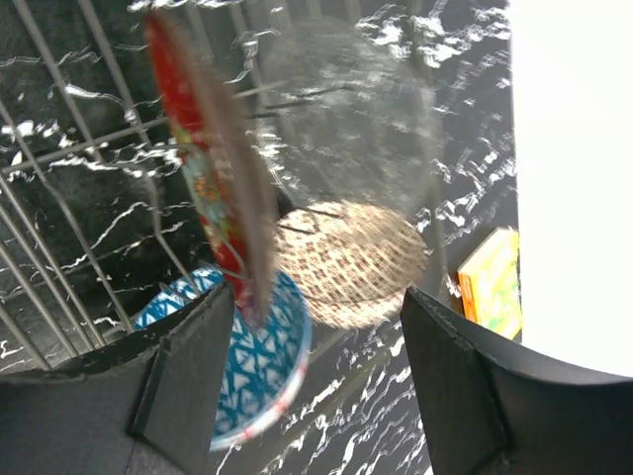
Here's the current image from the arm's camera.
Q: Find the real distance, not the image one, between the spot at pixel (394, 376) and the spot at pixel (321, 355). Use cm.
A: 14.1 cm
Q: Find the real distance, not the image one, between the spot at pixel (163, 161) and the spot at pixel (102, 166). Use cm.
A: 3.9 cm
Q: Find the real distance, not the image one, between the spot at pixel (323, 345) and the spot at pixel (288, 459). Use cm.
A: 12.2 cm
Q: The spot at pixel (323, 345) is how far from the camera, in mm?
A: 403 mm
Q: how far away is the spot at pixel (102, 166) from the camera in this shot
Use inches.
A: 9.6 in
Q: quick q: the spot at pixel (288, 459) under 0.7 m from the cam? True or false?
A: true
